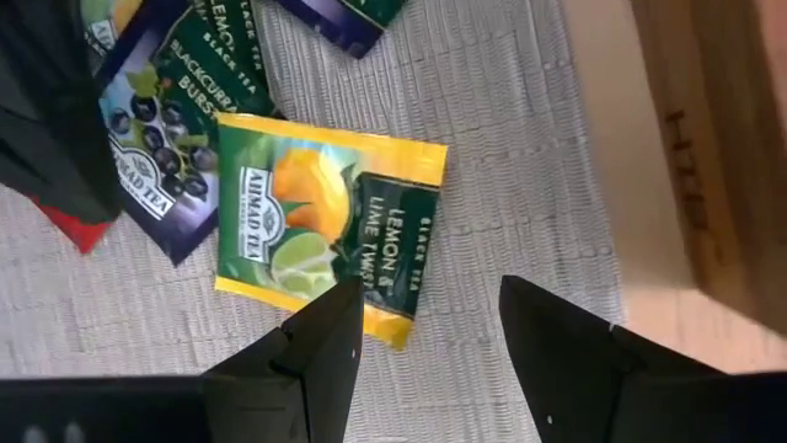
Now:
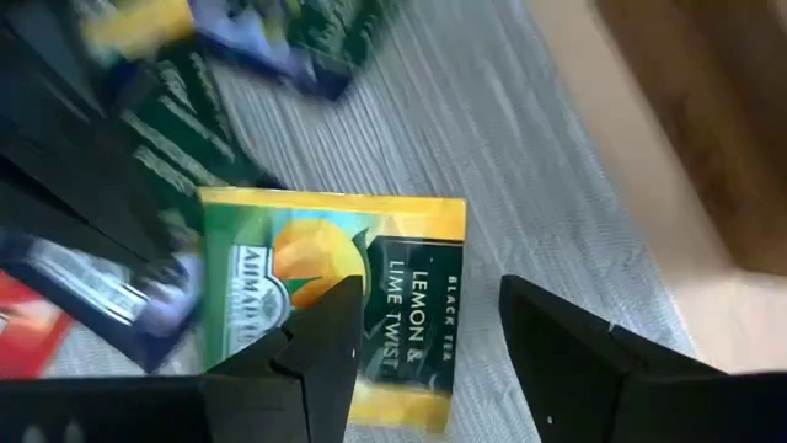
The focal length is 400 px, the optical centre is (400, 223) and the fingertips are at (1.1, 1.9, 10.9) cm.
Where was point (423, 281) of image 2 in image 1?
[398, 218]
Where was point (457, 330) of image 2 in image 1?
[425, 266]
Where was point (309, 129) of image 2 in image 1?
[331, 76]
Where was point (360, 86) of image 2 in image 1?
[385, 48]
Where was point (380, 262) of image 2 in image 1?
[362, 196]
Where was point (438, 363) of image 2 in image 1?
[406, 292]
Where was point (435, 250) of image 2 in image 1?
[412, 192]
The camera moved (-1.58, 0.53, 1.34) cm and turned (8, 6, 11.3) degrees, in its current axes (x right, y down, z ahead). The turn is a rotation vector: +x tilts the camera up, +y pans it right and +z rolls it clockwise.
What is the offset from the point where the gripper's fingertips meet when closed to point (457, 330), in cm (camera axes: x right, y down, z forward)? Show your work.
Same point in image 1: (425, 266)
Lens distortion: small
Corrected for the turn = (425, 266) rotated by (-8, -6, -11.3) degrees = (397, 321)
Shift in x = 397 - 457 = -60 px
Pixels from centre = 397 - 400 = -3 px
Depth = (focal length * move right - pixels from centre * move ahead) / shift = (400 * (-1.58) - (-3) * 1.34) / (-60) = (-632 - (-4.02)) / (-60) = -627.98 / (-60) = 10.5 cm
Right of the camera = (x - centre x) * depth / focal length = (457 - 400) * 10.5 / 400 = 1.5 cm
Down from the camera = (y - centre y) * depth / focal length = (330 - 223) * 10.5 / 400 = 2.8 cm
Offset = (right, down, depth) - fingertips = (1.5, 2.8, 10.5) - (1.1, 1.9, 10.9) = (0.4, 0.9, -0.4) cm
Is that point where the fingertips would close? yes
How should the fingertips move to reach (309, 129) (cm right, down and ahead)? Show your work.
Same point in image 1: (331, 76)
Lens distortion: small
Corrected for the turn = (331, 76) rotated by (-8, -6, -11.3) degrees = (269, 153)
Shift in x = 269 - 309 = -40 px
Pixels from centre = 269 - 400 = -131 px
Depth = (focal length * move right - pixels from centre * move ahead) / shift = (400 * (-1.58) - (-131) * 1.34) / (-40) = (-632 - (-175.54)) / (-40) = -456.46 / (-40) = 11.4 cm
Right of the camera = (x - centre x) * depth / focal length = (309 - 400) * 11.4 / 400 = -2.6 cm
Down from the camera = (y - centre y) * depth / focal length = (129 - 223) * 11.4 / 400 = -2.7 cm
Offset = (right, down, depth) - fingertips = (-2.6, -2.7, 11.4) - (1.1, 1.9, 10.9) = (-3.7, -4.6, 0.5) cm
Is that point where the fingertips would close? no
